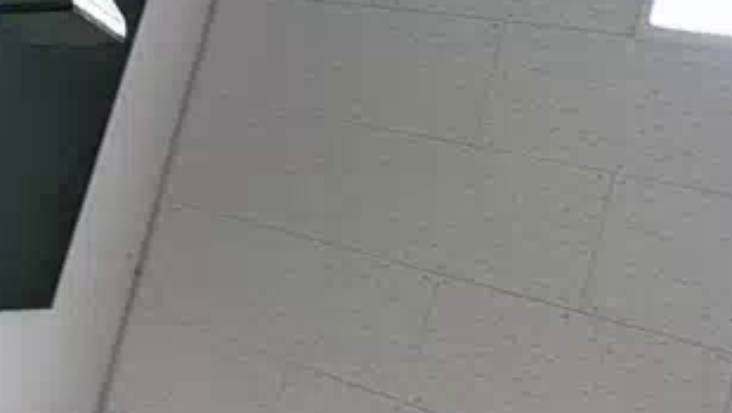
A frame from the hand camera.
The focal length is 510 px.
please estimate depth for the spot at x=433, y=90
Tell me briefly. Answer: Somewhere near 1201 millimeters.
Say the depth of the spot at x=499, y=400. Tell me briefly. Answer: Close to 1047 millimeters.
Estimate the distance between the camera and the spot at x=634, y=156. Tell me briefly. Answer: The spot at x=634, y=156 sits about 1047 millimeters away.
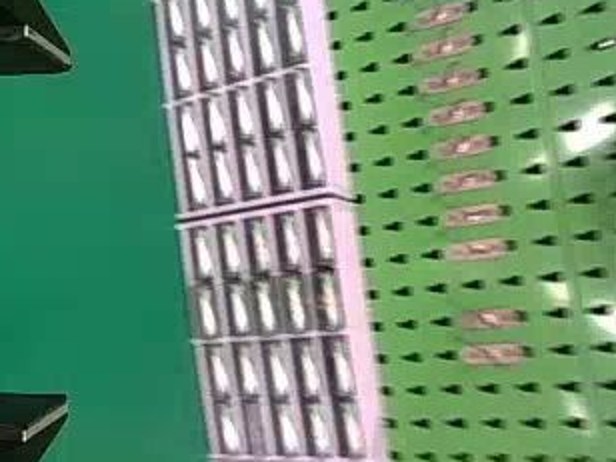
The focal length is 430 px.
please estimate depth for the spot at x=521, y=373
Tell me briefly. Answer: Somewhere near 618 millimeters.
Say the depth of the spot at x=43, y=211. Tell me briefly. Answer: Close to 435 millimeters.
Estimate the distance between the camera and the spot at x=119, y=361. Tell me briefly. Answer: The spot at x=119, y=361 sits about 466 millimeters away.
